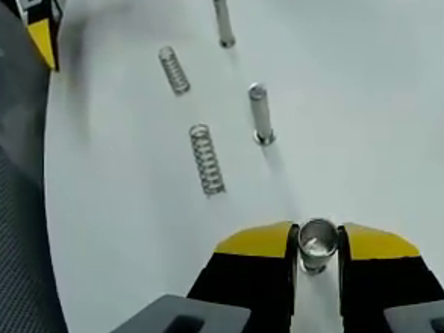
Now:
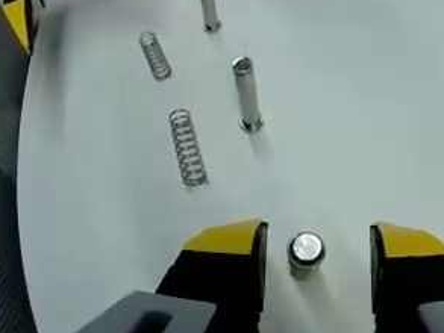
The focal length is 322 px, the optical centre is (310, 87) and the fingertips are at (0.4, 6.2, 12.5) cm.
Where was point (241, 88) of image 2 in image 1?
[256, 109]
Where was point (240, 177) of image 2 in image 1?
[255, 186]
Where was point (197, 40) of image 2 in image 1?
[213, 55]
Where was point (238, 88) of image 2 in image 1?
[253, 108]
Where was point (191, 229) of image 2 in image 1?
[220, 233]
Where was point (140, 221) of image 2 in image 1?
[164, 227]
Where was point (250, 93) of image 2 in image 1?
[264, 112]
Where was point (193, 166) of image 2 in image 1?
[212, 176]
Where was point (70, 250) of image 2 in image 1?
[99, 256]
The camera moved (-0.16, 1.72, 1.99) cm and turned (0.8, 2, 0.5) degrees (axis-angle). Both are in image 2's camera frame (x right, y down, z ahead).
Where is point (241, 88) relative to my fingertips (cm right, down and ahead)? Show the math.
Same point in image 1: (256, 109)
Lens distortion: small
Corrected for the turn = (256, 109) rotated by (-0.8, -2, -0.5) degrees = (245, 114)
Parallax in y = 114 - 88 = 26 px
Pixels from centre = 114 - 87 = 27 px
Depth = (focal length * move down - pixels from centre * move ahead) / parallax = (322 * 1.72 - 27 * 1.99) / 26 = (553.84 - 53.73) / 26 = 500.11 / 26 = 19.2 cm
Right of the camera = (x - centre x) * depth / focal length = (241 - 310) * 19.2 / 322 = -4.1 cm
Down from the camera = (y - centre y) * depth / focal length = (88 - 87) * 19.2 / 322 = 0.1 cm
Offset = (right, down, depth) - fingertips = (-4.1, 0.1, 19.2) - (0.4, 6.2, 12.5) = (-4.5, -6.1, 6.7) cm
Would the fingertips close on that exact spot? no
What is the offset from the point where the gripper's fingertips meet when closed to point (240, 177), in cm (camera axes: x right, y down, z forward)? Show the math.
Same point in image 1: (255, 186)
Lens distortion: too large to triangulate
Depth by eye: about 19.4 cm
Right of the camera: about -4.5 cm
Down from the camera: about 5.7 cm
Offset = (right, down, depth) - fingertips = (-4.5, 5.7, 19.4) - (0.4, 6.2, 12.5) = (-4.9, -0.5, 6.9) cm
Would the fingertips close on that exact spot? no
